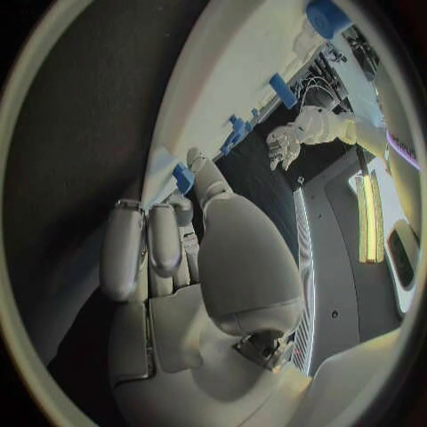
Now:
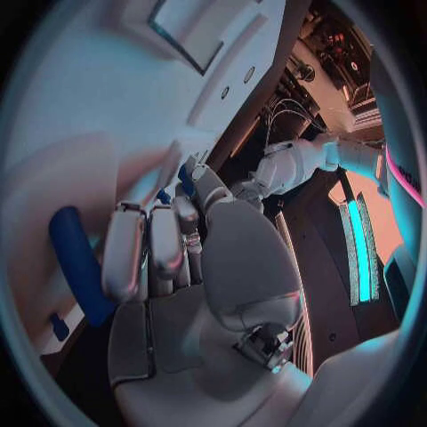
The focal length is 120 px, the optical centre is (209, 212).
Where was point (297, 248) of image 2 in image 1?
[312, 225]
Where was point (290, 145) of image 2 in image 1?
[318, 110]
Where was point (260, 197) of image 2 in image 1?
[296, 140]
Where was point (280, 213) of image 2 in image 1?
[299, 189]
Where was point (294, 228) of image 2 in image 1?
[311, 206]
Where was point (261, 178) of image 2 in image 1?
[299, 124]
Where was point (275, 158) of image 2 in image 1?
[309, 114]
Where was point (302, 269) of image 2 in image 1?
[314, 246]
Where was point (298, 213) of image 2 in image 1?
[316, 193]
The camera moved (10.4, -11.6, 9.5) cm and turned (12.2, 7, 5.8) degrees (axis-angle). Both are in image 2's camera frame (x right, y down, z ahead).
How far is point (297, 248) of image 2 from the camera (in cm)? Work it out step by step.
In image 1: (312, 225)
Lens distortion: too large to triangulate
Depth by eye: about 167.1 cm
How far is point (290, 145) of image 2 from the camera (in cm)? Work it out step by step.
In image 1: (318, 110)
Lens distortion: too large to triangulate
Depth by eye: about 26.8 cm
